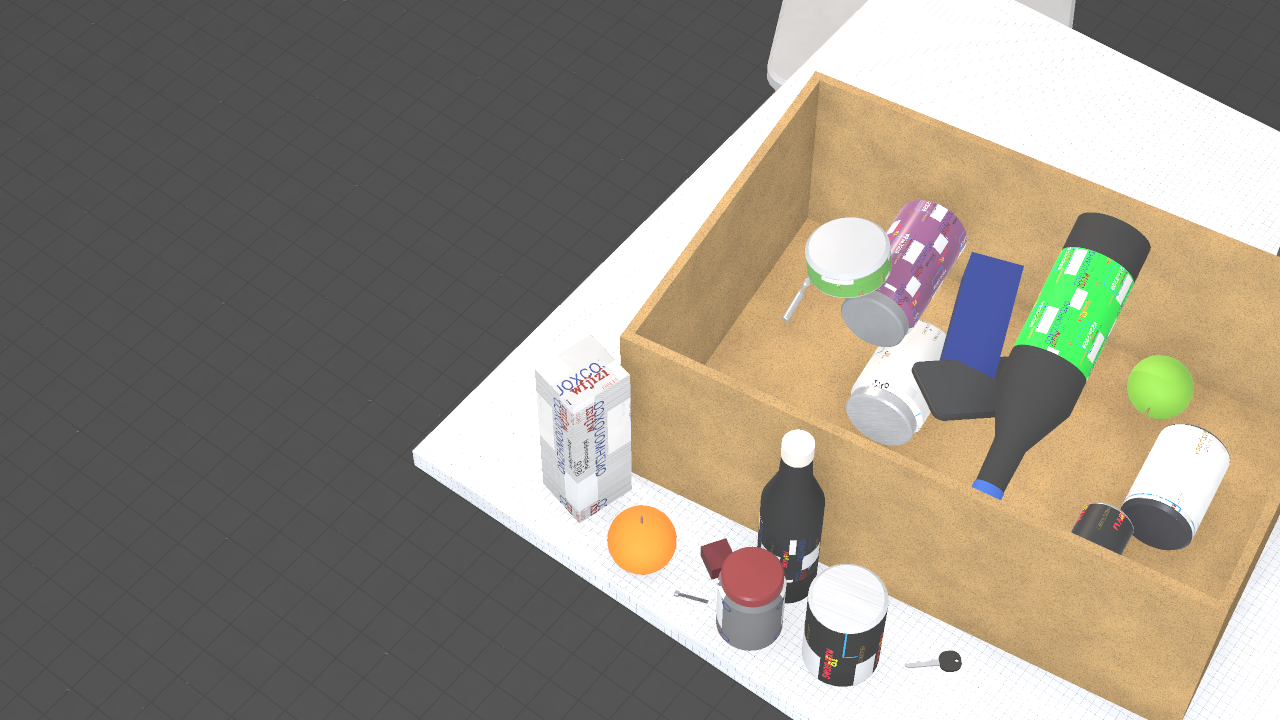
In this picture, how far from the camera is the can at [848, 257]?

Close to 2.1 metres.

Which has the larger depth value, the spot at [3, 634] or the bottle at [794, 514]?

The spot at [3, 634] is more distant.

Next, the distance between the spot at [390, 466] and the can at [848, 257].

It's about 1.4 metres.

